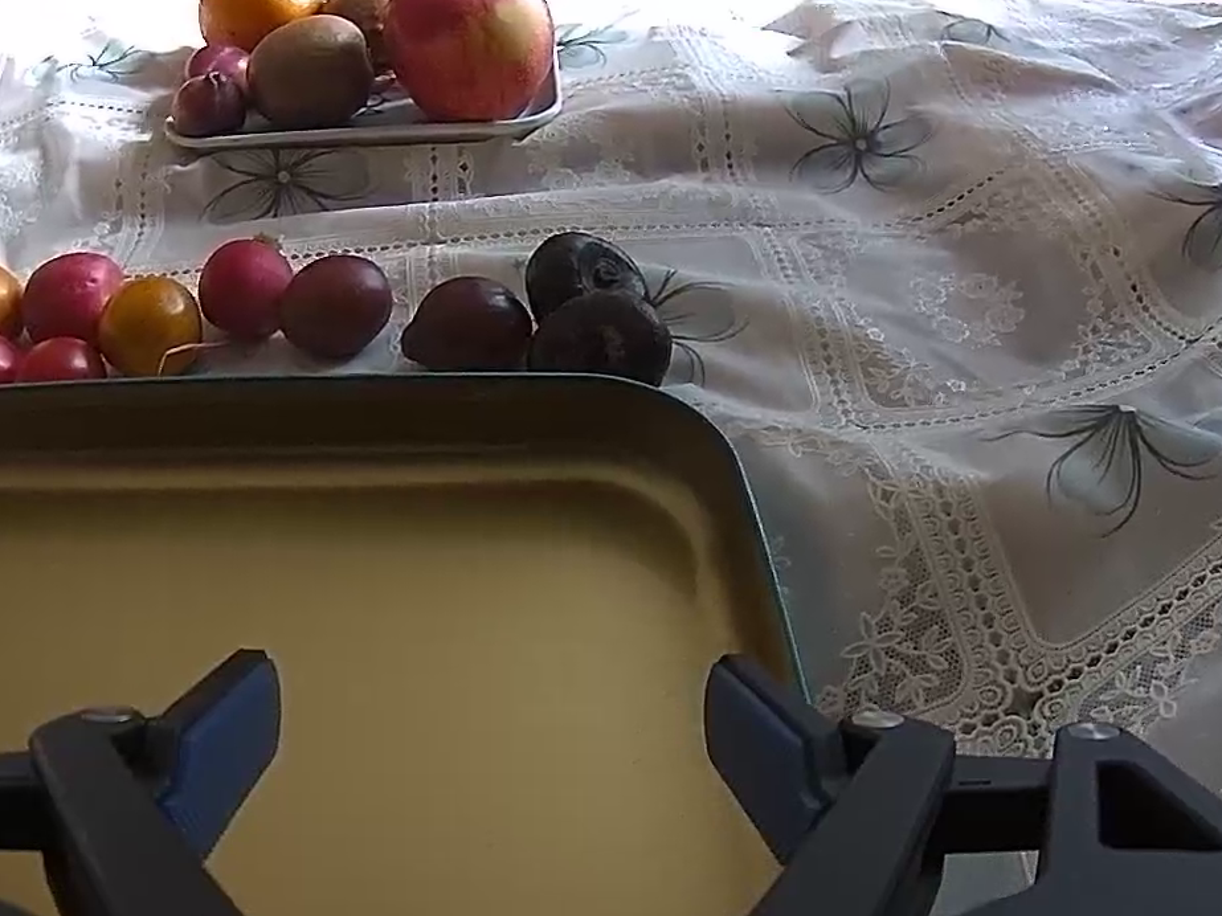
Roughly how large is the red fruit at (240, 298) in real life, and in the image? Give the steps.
True span ≈ 3.8 cm
Edge pixels: (230, 335), (258, 238)
Span in pixels = √((258 - 230)² + (335 - 238)²) = 101 px
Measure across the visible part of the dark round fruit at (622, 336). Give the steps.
True span ≈ 4.2 cm
Edge pixels: (539, 326), (672, 343)
Span in pixels = √((672 - 539)² + (343 - 326)²) = 134 px
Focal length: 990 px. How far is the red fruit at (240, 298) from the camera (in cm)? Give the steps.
Distance from the camera = focal length × true span / span in pixels = 990 × 3.8 / 101 = 37.2 cm
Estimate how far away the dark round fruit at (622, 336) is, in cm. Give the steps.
Distance from the camera = focal length × true span / span in pixels = 990 × 4.2 / 134 = 31.0 cm
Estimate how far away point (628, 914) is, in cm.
19.5
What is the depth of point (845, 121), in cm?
43.4
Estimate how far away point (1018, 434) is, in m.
0.250
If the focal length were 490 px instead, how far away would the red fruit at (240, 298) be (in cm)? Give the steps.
Distance from the camera = focal length × true span / span in pixels = 490 × 3.8 / 101 = 18.4 cm
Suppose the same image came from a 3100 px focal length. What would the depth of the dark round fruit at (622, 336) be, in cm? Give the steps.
Distance from the camera = focal length × true span / span in pixels = 3100 × 4.2 / 134 = 97.2 cm
